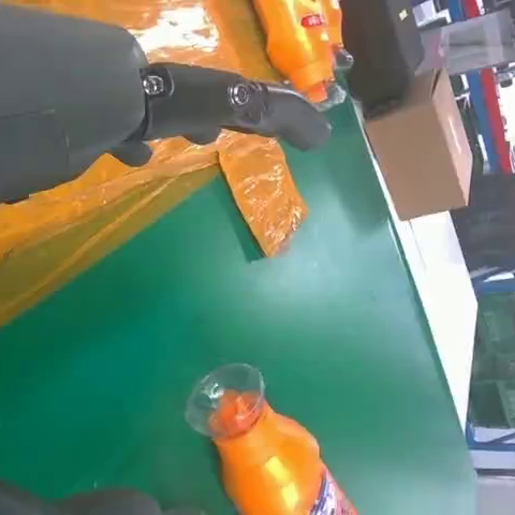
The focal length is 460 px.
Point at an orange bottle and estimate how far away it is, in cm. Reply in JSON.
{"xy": [295, 21], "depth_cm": 52.0}
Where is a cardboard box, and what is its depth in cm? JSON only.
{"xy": [417, 136], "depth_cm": 77.8}
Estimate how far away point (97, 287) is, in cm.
29.9
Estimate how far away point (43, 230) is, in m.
0.272
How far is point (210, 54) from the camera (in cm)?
46.4
